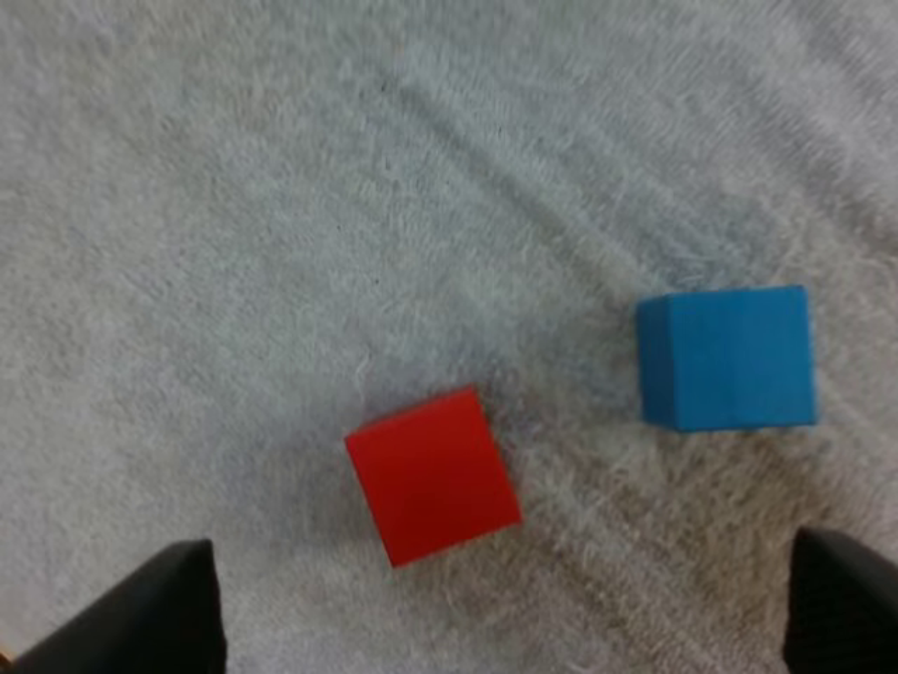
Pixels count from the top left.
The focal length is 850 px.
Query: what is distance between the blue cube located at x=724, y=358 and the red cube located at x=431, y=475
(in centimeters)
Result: 8.5 cm
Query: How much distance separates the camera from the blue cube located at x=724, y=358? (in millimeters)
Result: 229 mm
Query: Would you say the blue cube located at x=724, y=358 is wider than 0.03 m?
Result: yep
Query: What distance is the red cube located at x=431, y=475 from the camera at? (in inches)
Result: 9.1 in
